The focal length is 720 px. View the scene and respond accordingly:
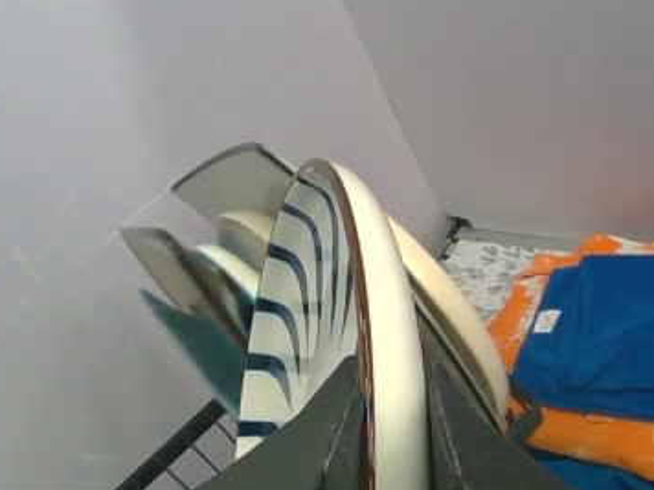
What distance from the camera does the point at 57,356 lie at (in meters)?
0.578

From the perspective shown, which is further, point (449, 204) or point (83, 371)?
point (449, 204)

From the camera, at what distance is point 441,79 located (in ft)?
2.539

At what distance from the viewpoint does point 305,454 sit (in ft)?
0.292

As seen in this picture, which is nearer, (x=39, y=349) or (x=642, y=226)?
(x=39, y=349)

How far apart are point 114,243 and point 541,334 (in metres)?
0.383

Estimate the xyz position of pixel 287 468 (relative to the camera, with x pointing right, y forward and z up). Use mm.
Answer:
(-5, 85, -27)

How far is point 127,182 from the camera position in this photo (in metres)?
0.606

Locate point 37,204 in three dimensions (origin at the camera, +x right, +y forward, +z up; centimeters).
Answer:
(-21.2, 55.6, 2.9)

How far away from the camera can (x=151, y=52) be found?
610 mm

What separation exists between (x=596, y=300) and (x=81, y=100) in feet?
1.515

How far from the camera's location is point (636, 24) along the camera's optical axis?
59.7 centimetres

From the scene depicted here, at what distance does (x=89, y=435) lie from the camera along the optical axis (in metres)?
0.605

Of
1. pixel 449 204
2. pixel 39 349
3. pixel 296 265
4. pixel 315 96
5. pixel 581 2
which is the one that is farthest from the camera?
pixel 449 204

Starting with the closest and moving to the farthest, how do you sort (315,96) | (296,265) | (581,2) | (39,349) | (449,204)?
1. (296,265)
2. (39,349)
3. (581,2)
4. (315,96)
5. (449,204)

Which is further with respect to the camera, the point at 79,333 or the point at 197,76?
the point at 197,76

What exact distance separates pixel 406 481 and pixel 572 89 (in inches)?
25.62

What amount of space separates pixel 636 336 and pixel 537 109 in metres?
0.262

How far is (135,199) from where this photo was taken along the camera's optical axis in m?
0.612

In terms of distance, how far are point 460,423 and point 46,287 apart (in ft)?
1.707

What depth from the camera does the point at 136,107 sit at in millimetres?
605

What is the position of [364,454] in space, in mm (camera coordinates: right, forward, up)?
(6, 105, -31)

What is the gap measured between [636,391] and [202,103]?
1.461ft
